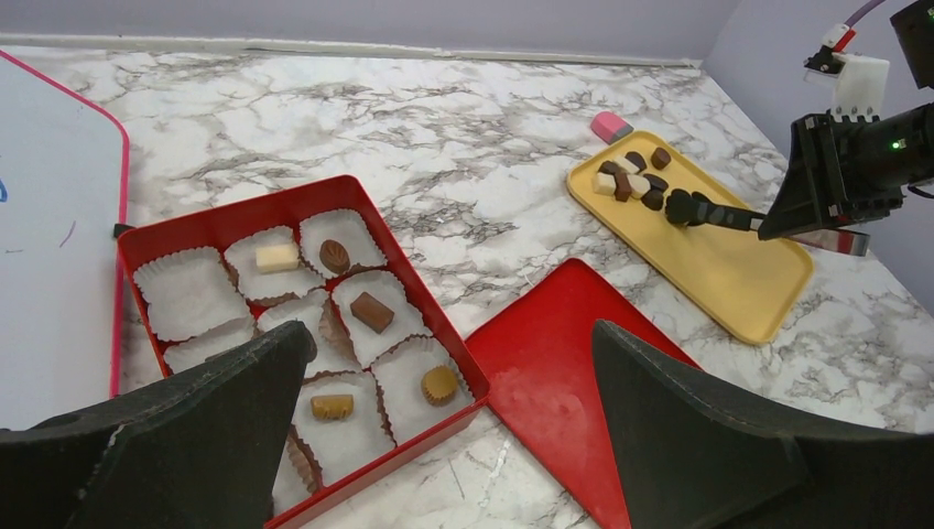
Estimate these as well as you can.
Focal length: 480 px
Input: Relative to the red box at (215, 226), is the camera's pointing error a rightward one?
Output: yes
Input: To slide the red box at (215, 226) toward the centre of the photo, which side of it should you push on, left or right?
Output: left
